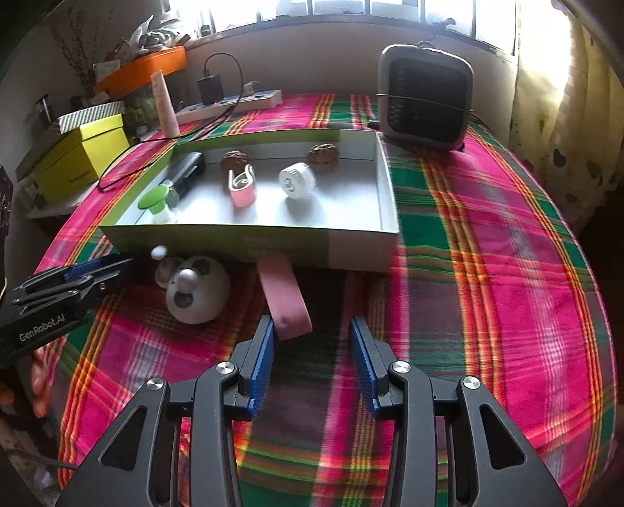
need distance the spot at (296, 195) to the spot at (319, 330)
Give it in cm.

11.2

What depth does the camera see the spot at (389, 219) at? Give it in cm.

14.4

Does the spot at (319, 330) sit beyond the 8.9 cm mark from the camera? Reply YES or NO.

YES

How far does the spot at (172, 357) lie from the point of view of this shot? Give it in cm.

12.0

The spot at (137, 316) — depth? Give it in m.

0.139

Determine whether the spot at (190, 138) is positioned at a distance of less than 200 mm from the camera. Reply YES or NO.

NO

